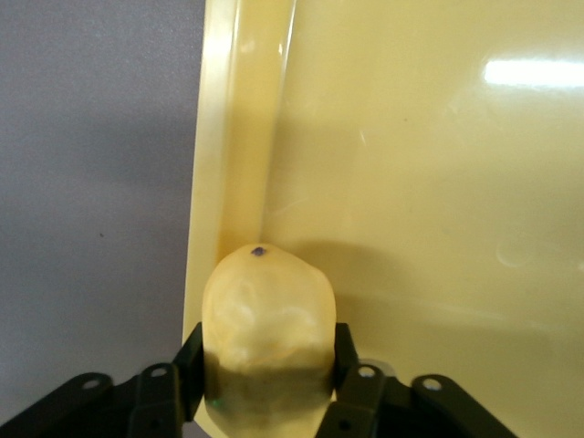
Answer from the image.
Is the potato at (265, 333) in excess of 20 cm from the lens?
no

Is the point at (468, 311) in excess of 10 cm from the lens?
yes

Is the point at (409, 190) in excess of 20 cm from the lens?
no

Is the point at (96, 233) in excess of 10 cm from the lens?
yes

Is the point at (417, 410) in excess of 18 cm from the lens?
no

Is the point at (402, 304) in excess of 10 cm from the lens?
yes

